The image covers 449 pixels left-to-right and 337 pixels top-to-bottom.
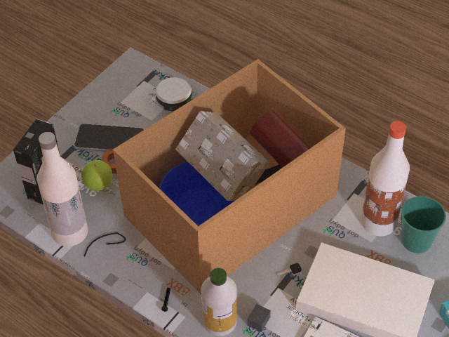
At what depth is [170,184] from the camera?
1.94 meters

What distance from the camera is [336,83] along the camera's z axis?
3.31m

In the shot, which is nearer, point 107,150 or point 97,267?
point 97,267

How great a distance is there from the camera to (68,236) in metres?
1.89

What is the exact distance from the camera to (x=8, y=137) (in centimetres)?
316.7

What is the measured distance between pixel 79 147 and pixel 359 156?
1.29 m

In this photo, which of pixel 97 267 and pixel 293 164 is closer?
pixel 293 164

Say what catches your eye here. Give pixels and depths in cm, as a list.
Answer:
- phone [103, 137]: 208.9 cm
- mug [278, 138]: 181.2 cm

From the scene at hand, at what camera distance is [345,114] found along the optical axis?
3215 millimetres

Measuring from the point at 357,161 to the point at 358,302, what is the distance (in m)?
1.34

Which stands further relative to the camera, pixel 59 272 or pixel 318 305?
pixel 59 272

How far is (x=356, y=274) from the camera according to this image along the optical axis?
1.82 meters

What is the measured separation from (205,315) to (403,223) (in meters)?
0.44

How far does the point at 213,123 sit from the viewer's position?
183.3cm

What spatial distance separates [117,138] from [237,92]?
318 millimetres

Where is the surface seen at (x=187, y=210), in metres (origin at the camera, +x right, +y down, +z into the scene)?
(-0.079, 0.091, 1.957)

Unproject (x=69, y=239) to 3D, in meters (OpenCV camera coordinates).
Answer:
(-0.321, 0.147, 1.893)

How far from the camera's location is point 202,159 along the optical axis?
6.056ft
